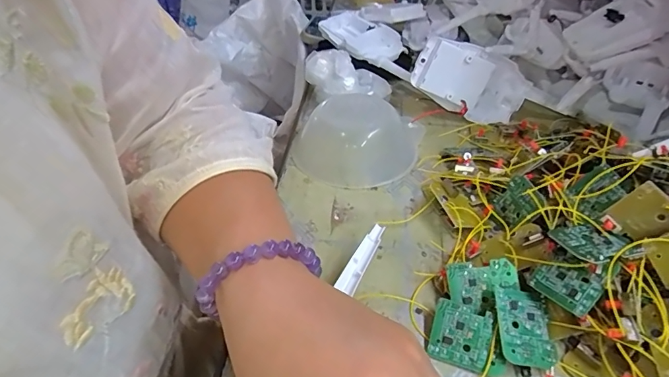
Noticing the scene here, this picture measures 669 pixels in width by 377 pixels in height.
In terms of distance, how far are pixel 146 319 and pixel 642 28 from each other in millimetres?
448

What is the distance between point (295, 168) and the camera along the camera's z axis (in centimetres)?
37.7

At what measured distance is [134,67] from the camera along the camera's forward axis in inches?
10.08

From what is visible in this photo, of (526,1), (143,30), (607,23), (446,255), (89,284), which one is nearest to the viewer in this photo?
(89,284)

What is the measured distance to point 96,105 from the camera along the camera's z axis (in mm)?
224

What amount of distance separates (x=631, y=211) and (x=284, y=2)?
0.56 meters

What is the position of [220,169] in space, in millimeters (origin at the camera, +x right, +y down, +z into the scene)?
(-68, -12, 262)

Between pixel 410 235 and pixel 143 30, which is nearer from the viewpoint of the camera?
pixel 143 30

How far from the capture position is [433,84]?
40.5cm

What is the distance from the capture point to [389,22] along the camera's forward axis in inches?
19.71

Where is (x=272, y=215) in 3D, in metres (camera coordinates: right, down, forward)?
(-0.036, 0.015, 0.252)

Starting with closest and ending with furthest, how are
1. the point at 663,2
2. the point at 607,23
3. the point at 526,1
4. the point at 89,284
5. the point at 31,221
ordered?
the point at 31,221, the point at 89,284, the point at 663,2, the point at 607,23, the point at 526,1

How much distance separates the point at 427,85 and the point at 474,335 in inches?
9.46

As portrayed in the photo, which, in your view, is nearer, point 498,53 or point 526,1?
point 498,53

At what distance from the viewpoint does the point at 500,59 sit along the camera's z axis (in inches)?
16.07

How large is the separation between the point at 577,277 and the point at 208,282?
0.20 m

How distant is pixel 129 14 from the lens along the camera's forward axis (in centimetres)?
24.8

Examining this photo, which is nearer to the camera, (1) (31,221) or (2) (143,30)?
(1) (31,221)

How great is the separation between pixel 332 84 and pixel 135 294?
25.4 cm

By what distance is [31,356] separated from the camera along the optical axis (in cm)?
19.2

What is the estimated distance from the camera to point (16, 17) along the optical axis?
0.628ft

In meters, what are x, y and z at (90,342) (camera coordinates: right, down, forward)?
(-0.123, 0.078, 0.223)

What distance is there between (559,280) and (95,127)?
0.897ft
